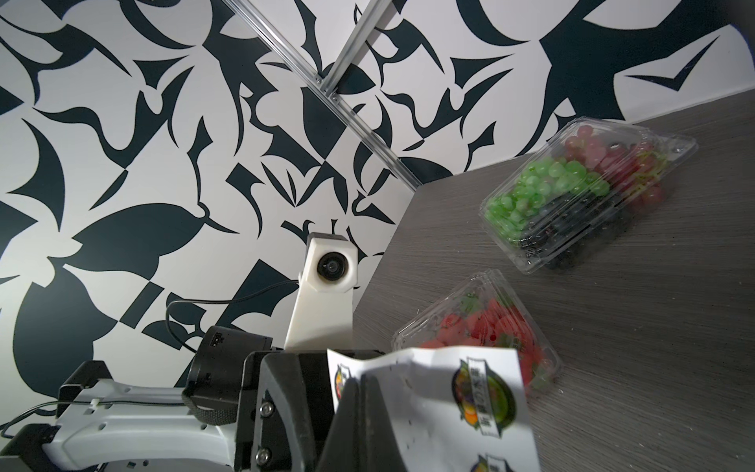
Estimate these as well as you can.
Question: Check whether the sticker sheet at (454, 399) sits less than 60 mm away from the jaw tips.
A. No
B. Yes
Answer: B.

